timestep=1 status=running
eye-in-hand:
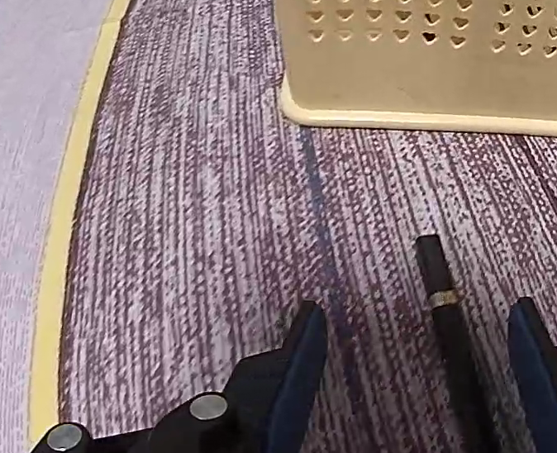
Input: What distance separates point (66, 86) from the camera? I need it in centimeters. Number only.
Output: 21.4
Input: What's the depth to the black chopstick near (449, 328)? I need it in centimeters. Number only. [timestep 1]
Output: 12.9
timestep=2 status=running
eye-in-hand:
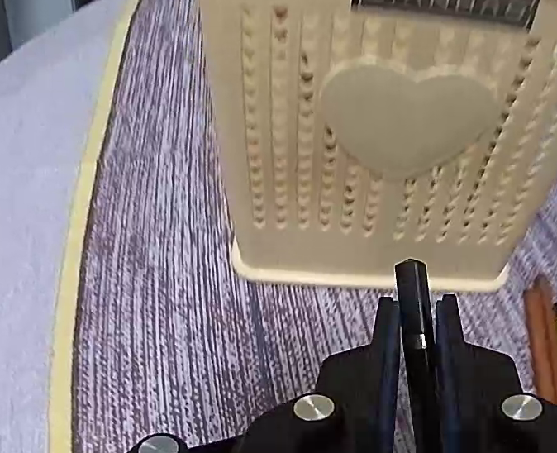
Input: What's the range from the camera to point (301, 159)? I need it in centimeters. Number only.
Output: 18.0
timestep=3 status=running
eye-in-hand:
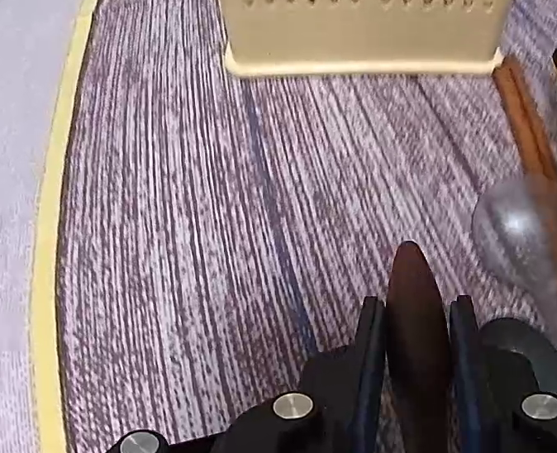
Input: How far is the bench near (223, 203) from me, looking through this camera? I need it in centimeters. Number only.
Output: 18.9
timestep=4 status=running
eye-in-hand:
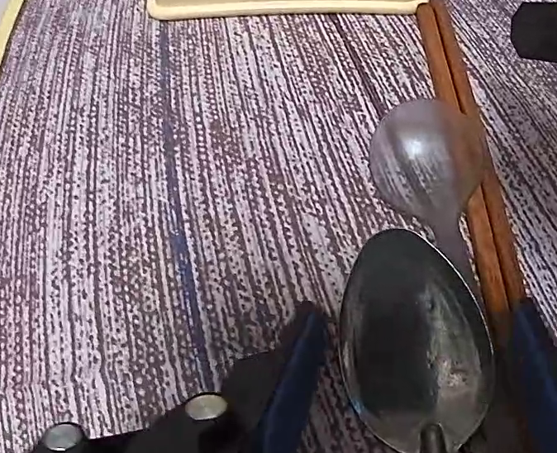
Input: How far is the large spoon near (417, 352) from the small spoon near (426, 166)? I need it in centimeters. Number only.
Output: 6.1
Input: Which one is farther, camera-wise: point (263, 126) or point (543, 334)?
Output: point (263, 126)
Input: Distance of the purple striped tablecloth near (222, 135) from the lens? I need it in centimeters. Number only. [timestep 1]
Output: 18.4
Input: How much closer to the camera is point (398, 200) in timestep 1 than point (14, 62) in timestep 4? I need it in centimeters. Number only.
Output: 5.4
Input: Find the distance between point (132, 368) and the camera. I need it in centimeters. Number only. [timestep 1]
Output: 13.9
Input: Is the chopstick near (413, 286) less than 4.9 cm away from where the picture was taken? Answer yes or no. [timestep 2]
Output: No.
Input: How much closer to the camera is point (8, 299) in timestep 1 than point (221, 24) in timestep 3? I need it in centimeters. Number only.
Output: 10.1
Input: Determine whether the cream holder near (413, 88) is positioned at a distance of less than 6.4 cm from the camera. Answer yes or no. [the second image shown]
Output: No.
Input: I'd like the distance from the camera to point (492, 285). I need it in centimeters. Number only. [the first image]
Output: 13.7
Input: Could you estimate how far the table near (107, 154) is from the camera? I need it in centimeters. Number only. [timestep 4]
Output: 17.4
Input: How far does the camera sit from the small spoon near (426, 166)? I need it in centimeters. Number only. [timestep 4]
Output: 14.7
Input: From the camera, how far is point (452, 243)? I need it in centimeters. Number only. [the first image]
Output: 14.7
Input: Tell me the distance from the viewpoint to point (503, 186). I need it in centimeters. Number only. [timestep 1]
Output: 15.5
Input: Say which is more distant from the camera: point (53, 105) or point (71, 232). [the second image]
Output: point (53, 105)
